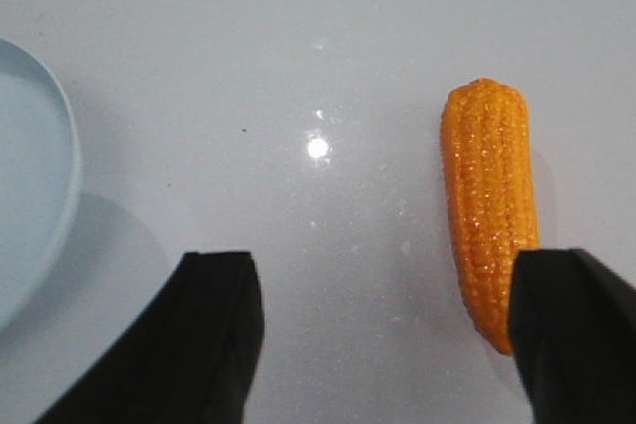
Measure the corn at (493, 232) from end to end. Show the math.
Real span: about 13.5 cm
Opposite edges: (480, 79), (504, 353)
Apparent span = sqrt((504 - 480)^2 + (353 - 79)^2) = 275 px
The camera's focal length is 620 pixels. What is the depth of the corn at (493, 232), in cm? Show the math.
Distance = focal length * real span / apparent span = 620 * 13.5 / 275 = 30.4 cm
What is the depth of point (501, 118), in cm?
30.9
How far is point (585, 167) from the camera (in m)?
0.335
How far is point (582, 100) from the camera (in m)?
0.356
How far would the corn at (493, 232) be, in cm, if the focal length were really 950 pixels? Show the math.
Distance = focal length * real span / apparent span = 950 * 13.5 / 275 = 46.6 cm
